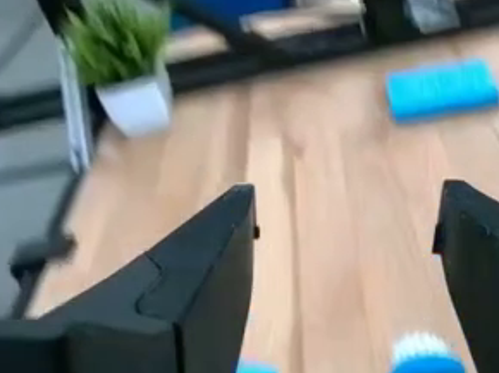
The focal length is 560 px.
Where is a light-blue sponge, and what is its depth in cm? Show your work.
Position in the image: (436, 90)
Opposite edges: (387, 99), (492, 80)
Size in the image = √((492 − 387)² + (99 − 80)²) = 107 px
Physical size ≈ 10.4 cm
Depth = focal length × physical size ÷ size in the image = 560 × 10.4 ÷ 107 = 54.4 cm
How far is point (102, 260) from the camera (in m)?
0.490
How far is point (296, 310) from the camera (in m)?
0.402
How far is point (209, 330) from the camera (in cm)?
7.0
